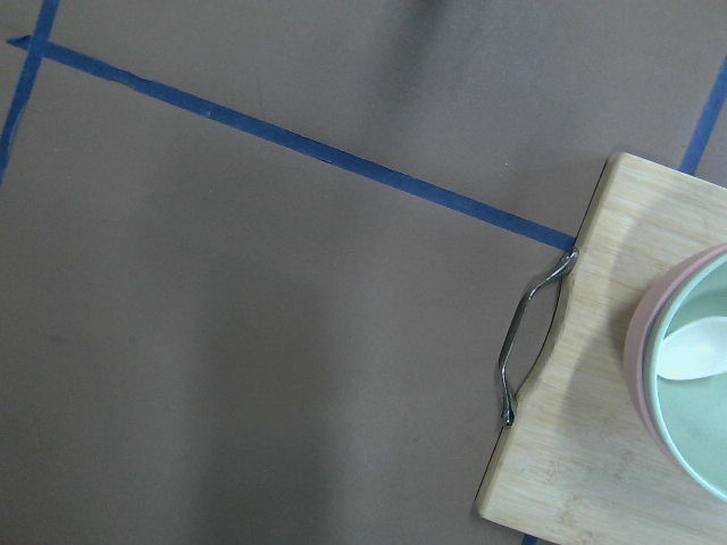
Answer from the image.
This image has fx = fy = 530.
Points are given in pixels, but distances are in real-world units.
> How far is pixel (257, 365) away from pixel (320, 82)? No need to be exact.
Straight line: 181 mm.
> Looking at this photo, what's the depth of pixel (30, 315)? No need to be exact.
The depth is 334 mm.
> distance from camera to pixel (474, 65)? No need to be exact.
Maybe 319 mm.
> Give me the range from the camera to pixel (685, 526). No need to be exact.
326 mm or so.
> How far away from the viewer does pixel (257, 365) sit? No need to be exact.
It's 335 mm away.
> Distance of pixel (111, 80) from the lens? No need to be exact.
About 322 mm.
